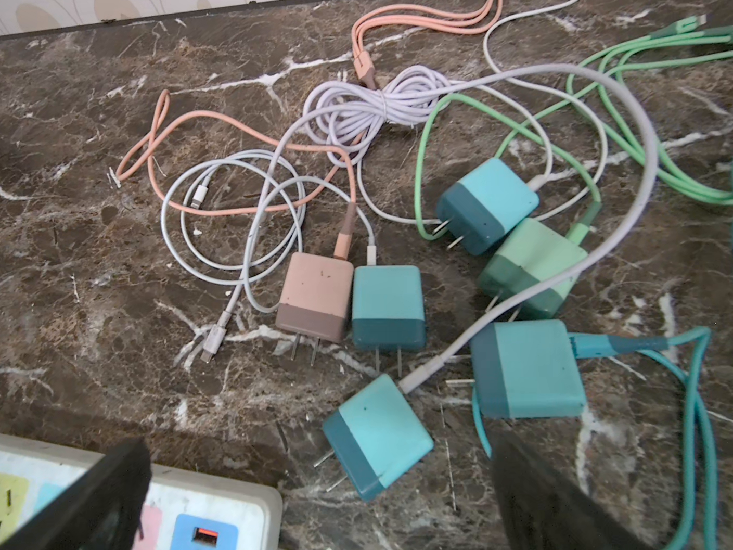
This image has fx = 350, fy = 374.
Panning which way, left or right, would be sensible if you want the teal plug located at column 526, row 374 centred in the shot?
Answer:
Right
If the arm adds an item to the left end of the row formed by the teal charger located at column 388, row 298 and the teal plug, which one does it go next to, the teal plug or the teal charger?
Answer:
The teal charger
